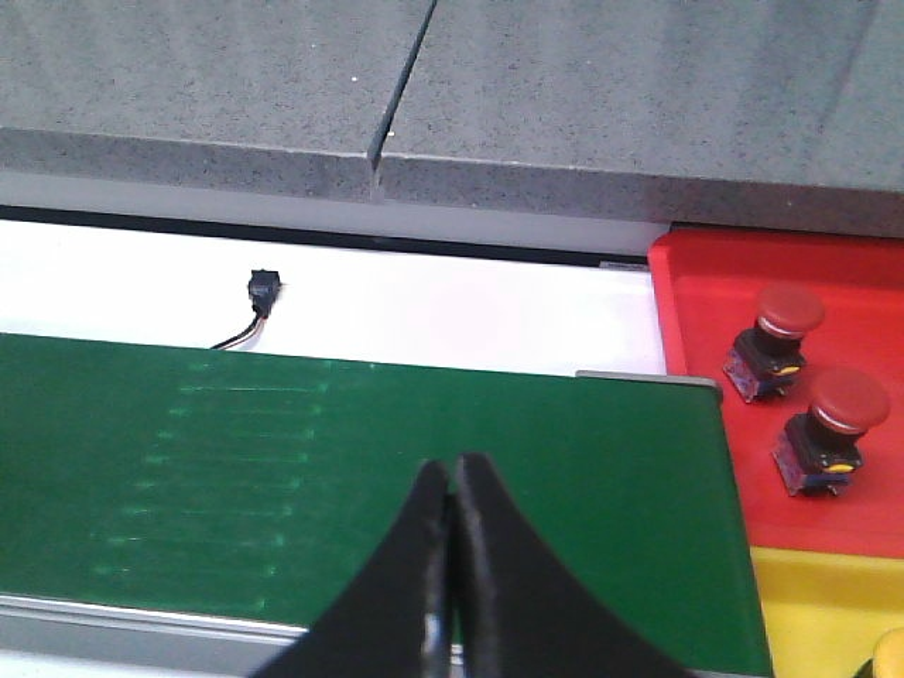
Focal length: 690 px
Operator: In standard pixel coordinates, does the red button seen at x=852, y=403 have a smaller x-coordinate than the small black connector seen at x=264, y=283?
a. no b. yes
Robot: a. no
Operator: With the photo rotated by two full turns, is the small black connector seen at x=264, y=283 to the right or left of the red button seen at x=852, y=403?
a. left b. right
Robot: a. left
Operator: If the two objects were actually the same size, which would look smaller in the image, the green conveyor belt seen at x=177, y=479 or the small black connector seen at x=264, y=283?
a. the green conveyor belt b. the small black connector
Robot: b. the small black connector
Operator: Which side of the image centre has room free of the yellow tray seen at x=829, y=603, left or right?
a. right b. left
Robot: b. left
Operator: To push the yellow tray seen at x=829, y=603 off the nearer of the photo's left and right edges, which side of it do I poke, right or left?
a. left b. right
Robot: a. left
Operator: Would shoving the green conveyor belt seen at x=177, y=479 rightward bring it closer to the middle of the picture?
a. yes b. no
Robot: a. yes
